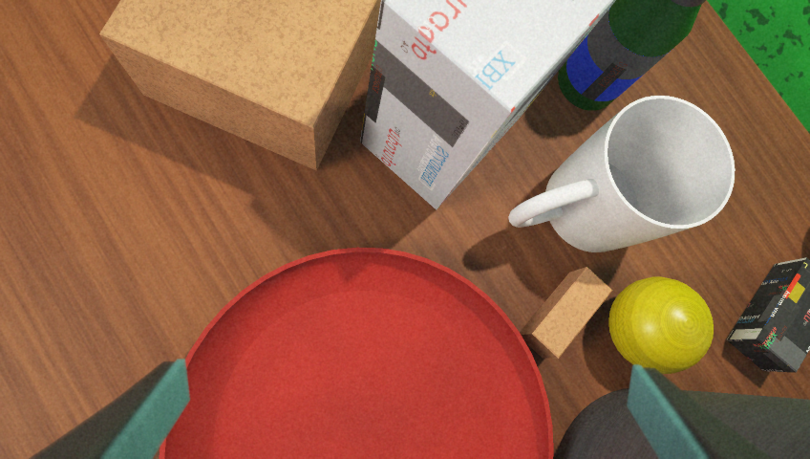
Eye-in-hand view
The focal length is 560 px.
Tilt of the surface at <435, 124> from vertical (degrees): 0
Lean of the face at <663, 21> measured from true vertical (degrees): 20
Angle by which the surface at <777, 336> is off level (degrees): 0
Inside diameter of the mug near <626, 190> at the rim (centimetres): 6.9
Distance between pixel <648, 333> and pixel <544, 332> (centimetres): 5.6
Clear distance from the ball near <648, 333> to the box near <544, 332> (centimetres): 0.5
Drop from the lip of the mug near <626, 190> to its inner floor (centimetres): 8.7
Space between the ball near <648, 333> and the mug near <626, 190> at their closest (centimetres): 2.1
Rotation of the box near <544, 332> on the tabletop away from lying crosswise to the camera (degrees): 48
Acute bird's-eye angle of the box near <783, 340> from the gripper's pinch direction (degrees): 51
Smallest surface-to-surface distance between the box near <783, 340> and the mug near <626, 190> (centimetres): 8.8
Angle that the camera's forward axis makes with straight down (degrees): 14
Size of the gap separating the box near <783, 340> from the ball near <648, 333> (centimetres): 3.5
